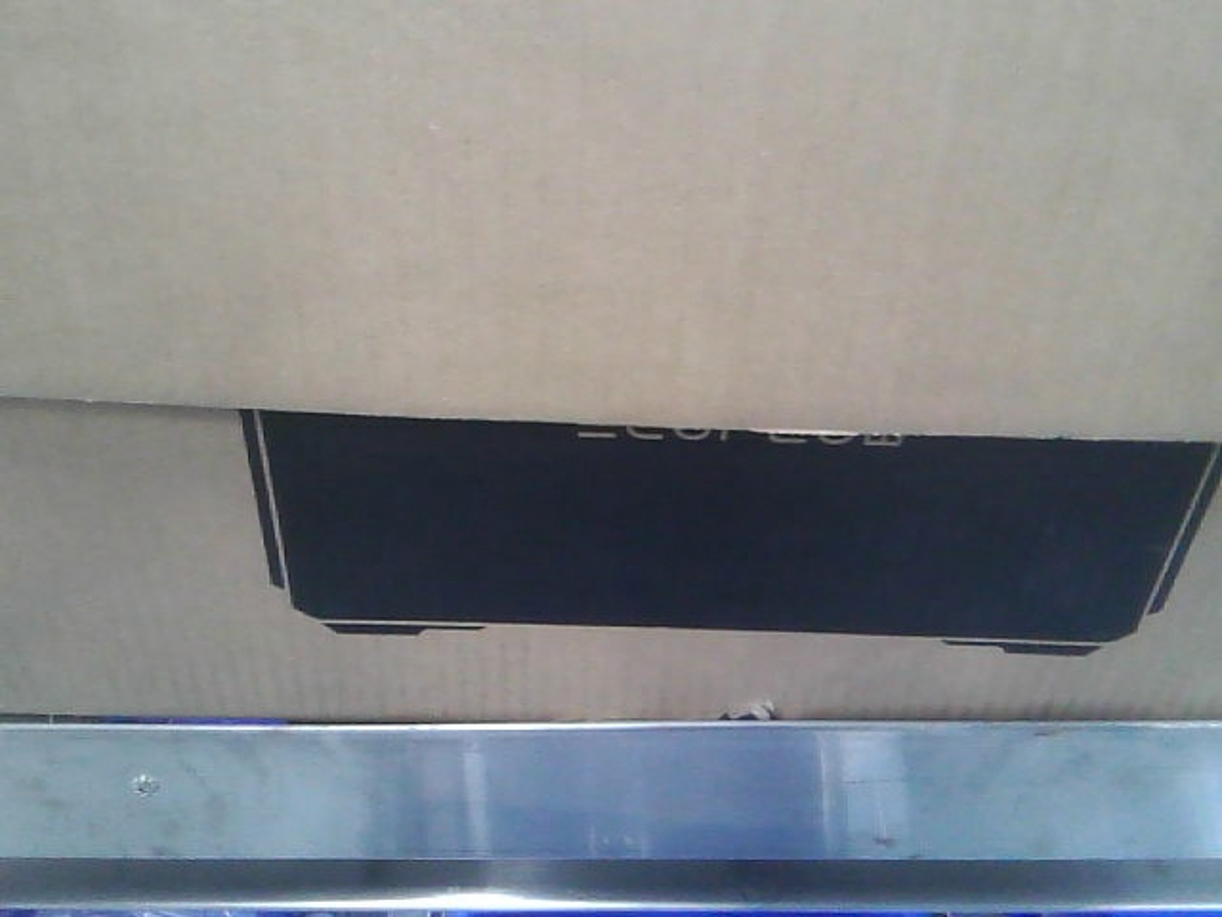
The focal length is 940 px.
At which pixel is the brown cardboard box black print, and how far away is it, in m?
(445, 425), 0.240 m
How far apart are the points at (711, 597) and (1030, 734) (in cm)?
11.3
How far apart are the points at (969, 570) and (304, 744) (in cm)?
20.7
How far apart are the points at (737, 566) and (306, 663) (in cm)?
13.2
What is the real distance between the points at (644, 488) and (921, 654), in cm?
10.3
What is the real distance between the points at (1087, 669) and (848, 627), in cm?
7.5
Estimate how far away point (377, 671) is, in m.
0.28
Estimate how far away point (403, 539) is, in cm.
25.7
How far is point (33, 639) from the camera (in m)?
0.28
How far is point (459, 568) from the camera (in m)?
0.26
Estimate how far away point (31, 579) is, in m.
0.26
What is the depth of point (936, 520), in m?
0.26
